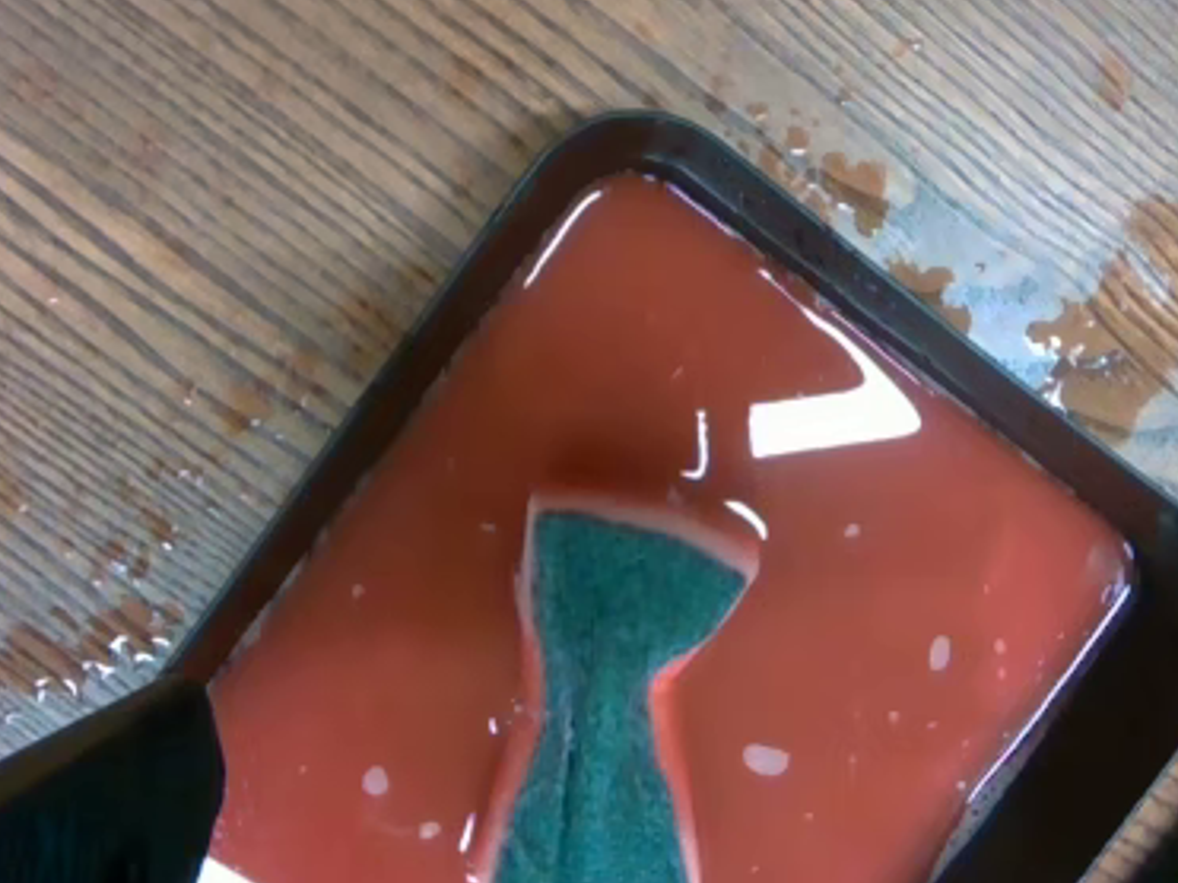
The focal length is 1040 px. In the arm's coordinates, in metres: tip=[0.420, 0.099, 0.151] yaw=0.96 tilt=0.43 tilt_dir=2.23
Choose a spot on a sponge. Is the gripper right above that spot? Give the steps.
Sponge: at (636, 576)
Going straight down, the gripper lands at: (631, 479)
Gap right in the picture ≈ -0.001 m
Gap up in the picture ≈ -0.016 m
Picture right, in the arm's axes = (cos(yaw), sin(yaw)) = (cos(0.96), sin(0.96)) = (0.574, 0.819)
Picture up, in the arm's axes = (-sin(yaw), cos(yaw)) = (-0.819, 0.574)
Move = gap right × picture right + gap up × picture up = -0.001 × (0.574, 0.819) + (-0.016) × (-0.819, 0.574) = (0.013, -0.010) m
Goal = tip + move = (0.420, 0.099) + (0.013, -0.010) = (0.433, 0.089) m
Distance to move = √(0.013² + (-0.010)²) = 0.016 m
Lined up (within 0.02 m)? 0.016 < 0.02, so yes
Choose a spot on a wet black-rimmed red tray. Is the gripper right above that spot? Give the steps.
Wet black-rimmed red tray: at (1122, 716)
Going straight down, the gripper lands at: (631, 479)
Gap right in the picture ≈ 0.120 m
Gap up in the picture ≈ -0.058 m
Picture right, in the arm's axes = (cos(yaw), sin(yaw)) = (cos(0.96), sin(0.96)) = (0.574, 0.819)
Picture up, in the arm's axes = (-sin(yaw), cos(yaw)) = (-0.819, 0.574)
Move = gap right × picture right + gap up × picture up = 0.120 × (0.574, 0.819) + (-0.058) × (-0.819, 0.574) = (0.116, 0.065) m
Goal = tip + move = (0.420, 0.099) + (0.116, 0.065) = (0.536, 0.164) m
Distance to move = √(0.116² + 0.065²) = 0.133 m
Lined up (within 0.02 m)? 0.133 ≥ 0.02, so no
